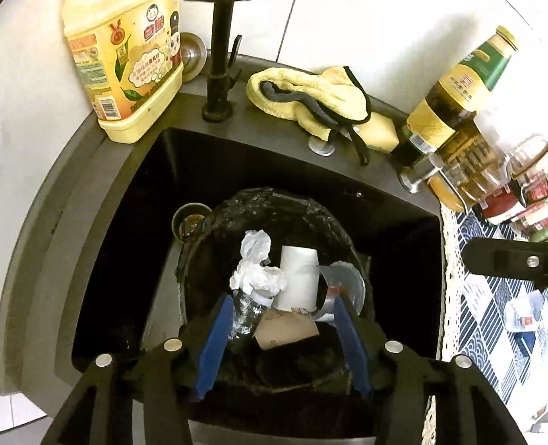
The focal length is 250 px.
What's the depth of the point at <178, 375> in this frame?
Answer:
~0.062 m
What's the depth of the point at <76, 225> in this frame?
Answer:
~0.207 m
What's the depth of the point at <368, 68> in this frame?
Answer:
~0.282 m
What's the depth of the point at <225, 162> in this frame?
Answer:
~0.316 m
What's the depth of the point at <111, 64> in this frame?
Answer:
~0.152 m
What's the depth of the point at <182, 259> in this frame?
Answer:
~0.272 m
